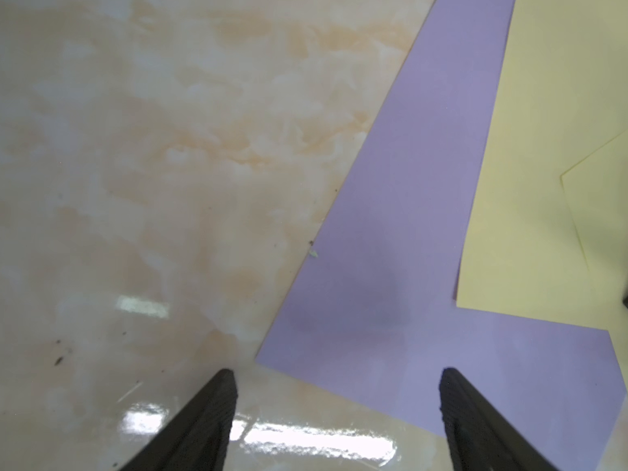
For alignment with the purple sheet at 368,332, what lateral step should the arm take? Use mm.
right: 12 mm
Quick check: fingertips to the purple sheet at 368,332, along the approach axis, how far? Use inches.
0.7 in
